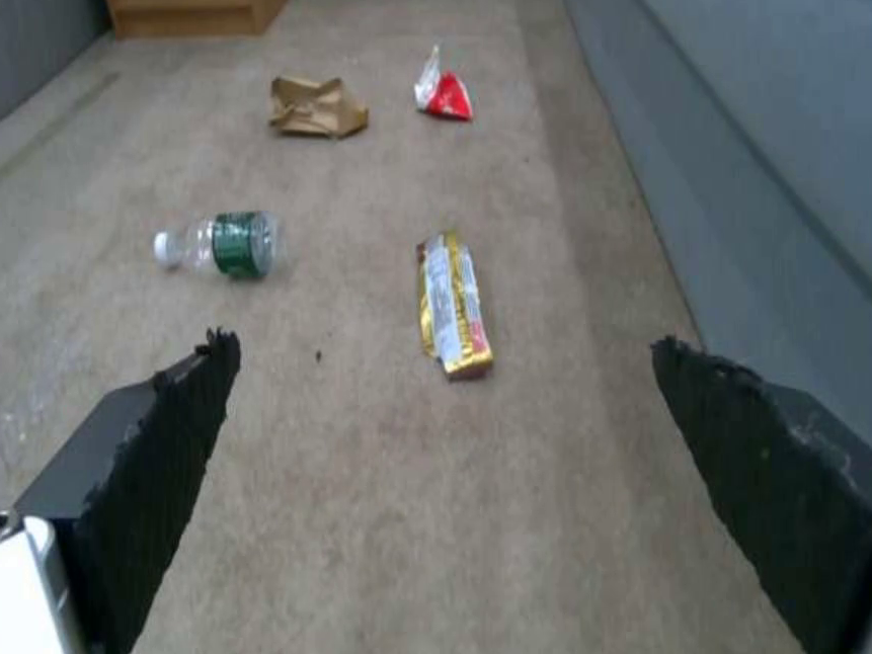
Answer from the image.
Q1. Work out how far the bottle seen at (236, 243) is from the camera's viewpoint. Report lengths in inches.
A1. About 24.2 in.

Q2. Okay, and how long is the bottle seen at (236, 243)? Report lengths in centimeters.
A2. About 16.6 cm.

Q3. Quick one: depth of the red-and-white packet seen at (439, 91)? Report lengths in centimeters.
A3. About 93.1 cm.

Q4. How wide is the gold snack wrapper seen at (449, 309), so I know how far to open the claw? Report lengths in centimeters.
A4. About 7.1 cm.

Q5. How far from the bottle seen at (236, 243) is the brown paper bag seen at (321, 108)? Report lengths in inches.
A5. About 14.0 in.

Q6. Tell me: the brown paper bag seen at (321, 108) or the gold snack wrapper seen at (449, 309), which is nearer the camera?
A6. The gold snack wrapper.

